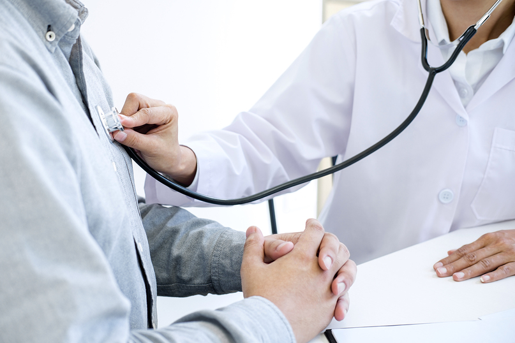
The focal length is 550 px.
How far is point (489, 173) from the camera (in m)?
0.909
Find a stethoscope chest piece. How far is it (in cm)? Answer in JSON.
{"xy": [110, 120], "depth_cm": 62.8}
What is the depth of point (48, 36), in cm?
52.3
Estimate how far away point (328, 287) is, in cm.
59.6
